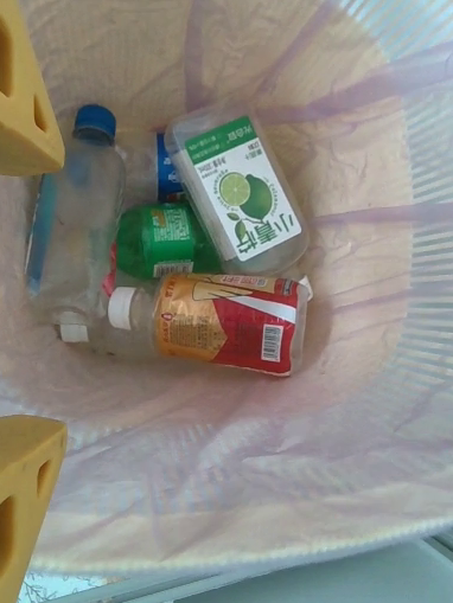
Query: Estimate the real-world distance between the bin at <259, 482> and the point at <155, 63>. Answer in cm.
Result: I get 26.6 cm.
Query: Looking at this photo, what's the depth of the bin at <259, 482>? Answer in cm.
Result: Looks like 15.7 cm.
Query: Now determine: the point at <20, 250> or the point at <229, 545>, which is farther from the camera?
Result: Looks like the point at <20, 250>.
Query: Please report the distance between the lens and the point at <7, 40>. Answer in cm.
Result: That's 6.9 cm.
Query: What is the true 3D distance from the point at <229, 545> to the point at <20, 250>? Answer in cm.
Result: It comes to 22.1 cm.
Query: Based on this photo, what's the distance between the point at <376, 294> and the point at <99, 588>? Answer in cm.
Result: 34.9 cm or so.
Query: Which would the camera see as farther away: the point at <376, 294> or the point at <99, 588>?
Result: Probably the point at <99, 588>.
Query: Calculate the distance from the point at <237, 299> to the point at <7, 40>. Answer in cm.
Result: Roughly 22.8 cm in a straight line.
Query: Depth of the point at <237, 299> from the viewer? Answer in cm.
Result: 29.0 cm, roughly.
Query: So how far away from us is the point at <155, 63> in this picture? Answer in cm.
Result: I'd estimate 30.0 cm.
